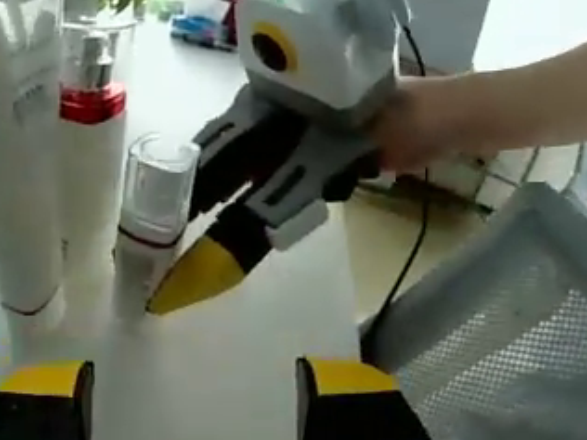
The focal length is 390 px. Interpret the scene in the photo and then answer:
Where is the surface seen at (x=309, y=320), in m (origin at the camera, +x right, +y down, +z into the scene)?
(0.013, 0.071, 0.275)

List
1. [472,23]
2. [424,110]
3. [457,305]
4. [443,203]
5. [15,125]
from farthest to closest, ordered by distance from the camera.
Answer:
[443,203] → [472,23] → [457,305] → [424,110] → [15,125]

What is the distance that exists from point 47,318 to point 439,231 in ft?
7.243

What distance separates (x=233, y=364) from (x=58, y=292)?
0.109m

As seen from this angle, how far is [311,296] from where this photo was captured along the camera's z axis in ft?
0.973

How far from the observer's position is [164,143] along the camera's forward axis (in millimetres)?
157

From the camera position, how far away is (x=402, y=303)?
275mm

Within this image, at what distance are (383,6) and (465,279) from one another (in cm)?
17.1

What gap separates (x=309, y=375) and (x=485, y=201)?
2686 millimetres

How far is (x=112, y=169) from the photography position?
7.34 inches

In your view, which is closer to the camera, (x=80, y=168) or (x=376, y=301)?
(x=80, y=168)

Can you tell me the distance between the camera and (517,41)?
215.2cm

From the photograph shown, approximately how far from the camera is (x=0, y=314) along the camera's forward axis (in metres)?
0.179

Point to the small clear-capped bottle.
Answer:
(151, 216)

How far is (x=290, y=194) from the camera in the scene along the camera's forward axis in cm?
18.7

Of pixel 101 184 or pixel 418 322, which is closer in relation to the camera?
pixel 101 184

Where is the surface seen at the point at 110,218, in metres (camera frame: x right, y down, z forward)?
(-0.104, 0.000, 0.207)

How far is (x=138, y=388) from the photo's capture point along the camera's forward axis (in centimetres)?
18.6
